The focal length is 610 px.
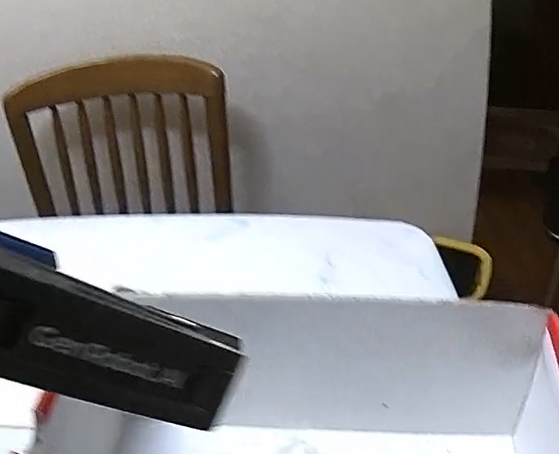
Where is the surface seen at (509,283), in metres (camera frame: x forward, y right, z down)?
(1.784, 0.711, 0.151)

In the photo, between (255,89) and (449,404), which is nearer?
(449,404)

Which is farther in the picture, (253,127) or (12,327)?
(253,127)

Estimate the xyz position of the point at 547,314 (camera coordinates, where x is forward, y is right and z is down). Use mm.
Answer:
(325, 156, 44)

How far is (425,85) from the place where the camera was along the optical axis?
49.24 inches

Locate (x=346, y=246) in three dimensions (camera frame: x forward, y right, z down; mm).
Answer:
(581, 64, 17)

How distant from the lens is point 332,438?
1.256ft

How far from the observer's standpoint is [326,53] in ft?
4.00

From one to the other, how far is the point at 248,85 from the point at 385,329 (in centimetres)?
98.1

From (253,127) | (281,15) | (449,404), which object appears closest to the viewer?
(449,404)

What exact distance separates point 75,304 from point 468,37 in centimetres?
124.7

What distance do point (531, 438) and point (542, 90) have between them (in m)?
2.84

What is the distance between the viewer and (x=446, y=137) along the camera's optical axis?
1.31 m

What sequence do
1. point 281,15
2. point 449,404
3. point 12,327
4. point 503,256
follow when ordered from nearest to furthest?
1. point 12,327
2. point 449,404
3. point 281,15
4. point 503,256

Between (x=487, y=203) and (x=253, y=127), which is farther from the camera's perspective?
(x=487, y=203)

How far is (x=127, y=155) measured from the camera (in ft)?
4.09

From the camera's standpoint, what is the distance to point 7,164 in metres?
1.33

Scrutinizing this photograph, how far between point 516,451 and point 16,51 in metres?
1.22

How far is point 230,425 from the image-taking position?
0.39 m

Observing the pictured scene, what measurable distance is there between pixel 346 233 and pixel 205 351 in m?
0.48

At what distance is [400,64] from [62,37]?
27.45 inches

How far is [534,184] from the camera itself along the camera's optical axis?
233.2 cm

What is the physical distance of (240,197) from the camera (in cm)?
138.6
